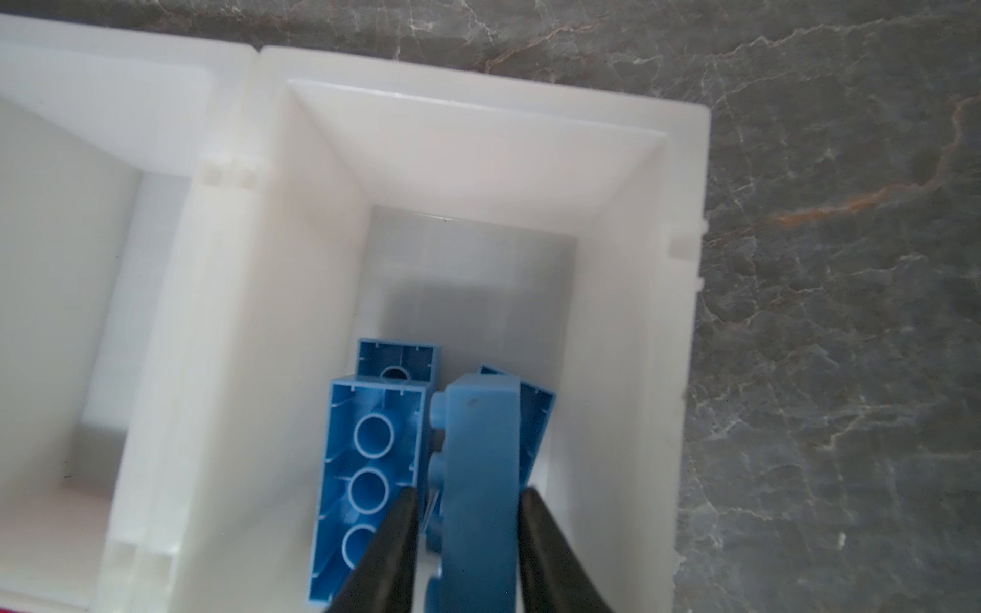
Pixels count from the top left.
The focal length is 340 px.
Q1. I'm teleoperating. How do I nudge the gripper in its own frame to get to the bin at (477, 122), in cm? Don't use digits.
A1. Zero centimetres to the right, nine centimetres up, five centimetres forward

Q2. What would it take, sideways and vertically, for the arm to point at the blue brick at (477, 467), in cm? Don't use digits.
A2. Zero centimetres to the right, two centimetres up

